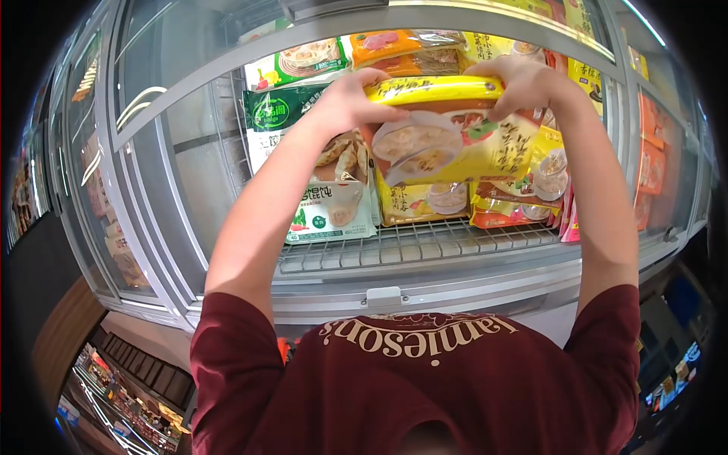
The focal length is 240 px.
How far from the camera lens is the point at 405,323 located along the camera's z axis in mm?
219

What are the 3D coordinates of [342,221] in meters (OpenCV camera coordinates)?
(-0.060, -0.039, 0.559)

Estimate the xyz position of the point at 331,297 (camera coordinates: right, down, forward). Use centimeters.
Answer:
(-4.6, 7.5, 29.0)

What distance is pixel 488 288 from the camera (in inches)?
10.29

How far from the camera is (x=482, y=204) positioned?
1.702 feet

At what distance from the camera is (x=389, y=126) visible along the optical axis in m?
0.25

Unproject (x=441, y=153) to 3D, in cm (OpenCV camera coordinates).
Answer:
(9.7, -11.1, 28.2)

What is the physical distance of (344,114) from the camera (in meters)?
0.22

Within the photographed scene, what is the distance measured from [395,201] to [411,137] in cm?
32.2

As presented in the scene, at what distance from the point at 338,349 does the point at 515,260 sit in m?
0.43

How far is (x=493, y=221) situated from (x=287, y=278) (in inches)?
20.30

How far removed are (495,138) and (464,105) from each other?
0.213 feet

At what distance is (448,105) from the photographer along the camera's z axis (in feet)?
0.71

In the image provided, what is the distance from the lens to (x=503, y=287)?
10.18 inches

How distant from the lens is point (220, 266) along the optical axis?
19.3 centimetres

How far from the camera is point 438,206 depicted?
2.003 feet
